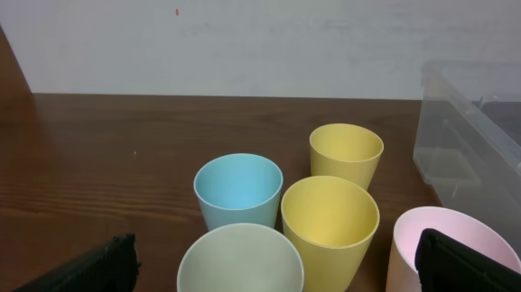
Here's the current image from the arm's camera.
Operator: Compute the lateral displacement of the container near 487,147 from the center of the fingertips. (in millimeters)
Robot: right 166
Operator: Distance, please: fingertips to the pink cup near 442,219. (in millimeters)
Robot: 189
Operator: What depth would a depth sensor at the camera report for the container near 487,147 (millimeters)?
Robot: 222
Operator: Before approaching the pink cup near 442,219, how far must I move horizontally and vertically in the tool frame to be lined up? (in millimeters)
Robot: right 134; down 80
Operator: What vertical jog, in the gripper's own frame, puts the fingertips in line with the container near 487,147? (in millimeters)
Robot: down 28
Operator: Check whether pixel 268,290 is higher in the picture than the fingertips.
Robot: no
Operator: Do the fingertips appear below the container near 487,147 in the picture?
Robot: yes
